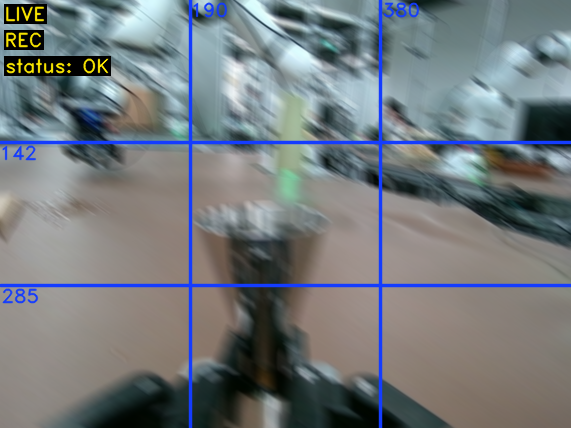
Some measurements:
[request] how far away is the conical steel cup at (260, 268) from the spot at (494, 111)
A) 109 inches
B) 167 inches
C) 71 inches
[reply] C)
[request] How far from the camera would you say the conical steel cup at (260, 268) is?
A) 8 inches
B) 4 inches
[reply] B)
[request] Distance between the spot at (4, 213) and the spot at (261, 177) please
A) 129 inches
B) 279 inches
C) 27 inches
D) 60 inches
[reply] C)
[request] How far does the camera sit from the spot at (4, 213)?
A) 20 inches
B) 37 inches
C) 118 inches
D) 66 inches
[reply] A)
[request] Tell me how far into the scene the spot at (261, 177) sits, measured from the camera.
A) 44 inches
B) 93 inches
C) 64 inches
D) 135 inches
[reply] A)
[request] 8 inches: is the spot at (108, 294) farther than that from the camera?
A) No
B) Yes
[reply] B)
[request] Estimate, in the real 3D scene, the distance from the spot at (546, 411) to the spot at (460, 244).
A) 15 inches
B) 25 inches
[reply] A)
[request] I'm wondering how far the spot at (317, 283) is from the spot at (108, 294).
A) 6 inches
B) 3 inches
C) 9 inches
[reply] C)
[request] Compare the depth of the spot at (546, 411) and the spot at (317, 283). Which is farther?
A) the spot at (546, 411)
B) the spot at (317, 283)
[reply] B)
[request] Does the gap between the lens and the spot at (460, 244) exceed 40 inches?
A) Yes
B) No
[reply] B)
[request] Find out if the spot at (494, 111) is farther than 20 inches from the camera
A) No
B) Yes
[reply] B)
